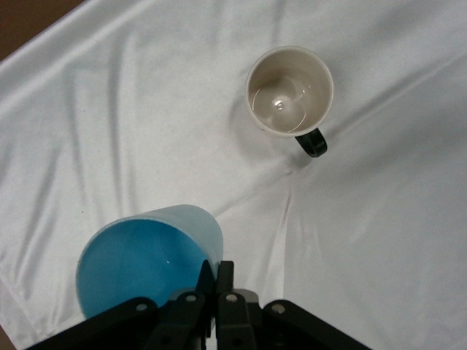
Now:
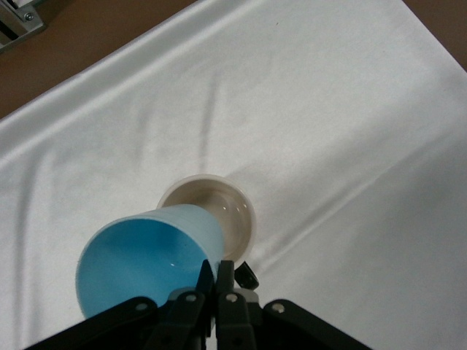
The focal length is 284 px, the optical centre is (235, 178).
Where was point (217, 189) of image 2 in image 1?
[289, 72]
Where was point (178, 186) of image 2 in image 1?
[267, 56]
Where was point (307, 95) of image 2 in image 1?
out of view
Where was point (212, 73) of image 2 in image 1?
out of view
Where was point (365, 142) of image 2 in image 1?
[432, 34]
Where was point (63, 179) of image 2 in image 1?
[146, 60]
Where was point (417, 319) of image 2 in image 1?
[452, 196]
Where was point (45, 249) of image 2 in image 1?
[134, 122]
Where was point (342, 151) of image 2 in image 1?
[408, 42]
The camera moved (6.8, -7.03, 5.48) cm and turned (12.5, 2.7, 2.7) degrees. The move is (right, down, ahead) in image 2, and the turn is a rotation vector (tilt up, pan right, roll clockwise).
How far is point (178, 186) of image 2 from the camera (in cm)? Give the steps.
Same point in image 1: (267, 56)
Lens distortion: small
Corrected for the turn = (267, 56) rotated by (-12.5, -2.7, -2.7) degrees = (248, 123)
Shift in x = 248 - 178 = 70 px
Pixels from centre = 248 - 235 = 13 px
Depth = (focal length · move right - pixels from centre · move ahead) / shift = (284 · 6.8 - 13 · 5.48) / 70 = (1931.2 - 71.24) / 70 = 1859.96 / 70 = 26.6 cm
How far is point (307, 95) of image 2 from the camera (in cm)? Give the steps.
Same point in image 1: out of view, so can't triangulate
Depth by eye ≈ 36.9 cm
